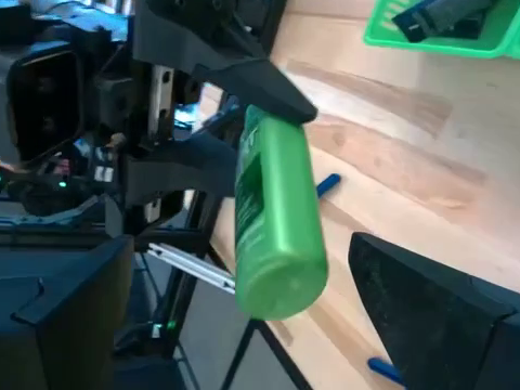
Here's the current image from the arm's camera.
the green bottle real-world length: 2.8 inches
